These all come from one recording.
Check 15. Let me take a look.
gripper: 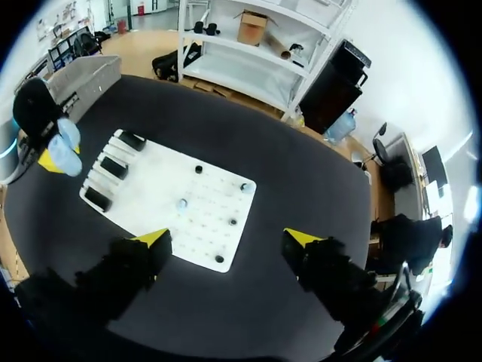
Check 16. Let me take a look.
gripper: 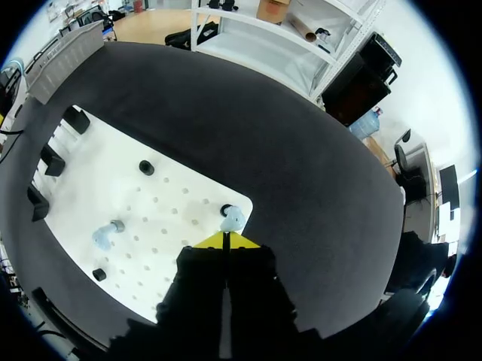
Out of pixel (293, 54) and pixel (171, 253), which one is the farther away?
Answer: Pixel (293, 54), I'd say.
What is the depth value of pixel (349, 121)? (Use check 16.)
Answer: 1.095 m from the camera.
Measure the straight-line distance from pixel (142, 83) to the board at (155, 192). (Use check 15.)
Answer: 0.313 m
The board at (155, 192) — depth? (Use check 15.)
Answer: 0.231 m from the camera.
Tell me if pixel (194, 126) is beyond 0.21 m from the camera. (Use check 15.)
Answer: yes
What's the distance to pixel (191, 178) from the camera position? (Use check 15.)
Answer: 0.254 m from the camera.
